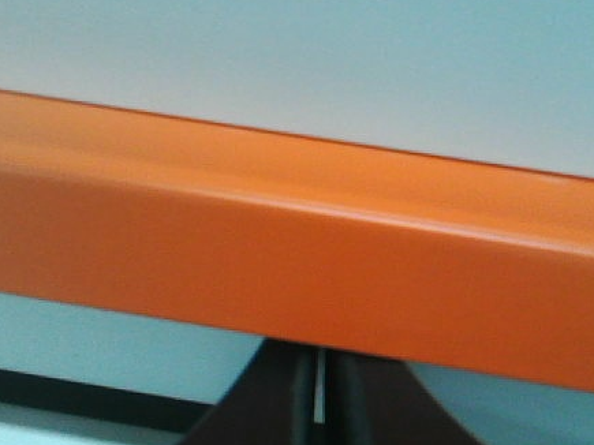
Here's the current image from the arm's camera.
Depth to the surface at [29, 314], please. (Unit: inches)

~6.0in

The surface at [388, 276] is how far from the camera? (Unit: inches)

~3.5in

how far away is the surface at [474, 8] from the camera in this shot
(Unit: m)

~0.089m

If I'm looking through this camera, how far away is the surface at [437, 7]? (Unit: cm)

~9.0cm

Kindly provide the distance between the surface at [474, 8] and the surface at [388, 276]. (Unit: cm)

~3.8cm

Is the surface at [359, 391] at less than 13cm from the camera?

yes

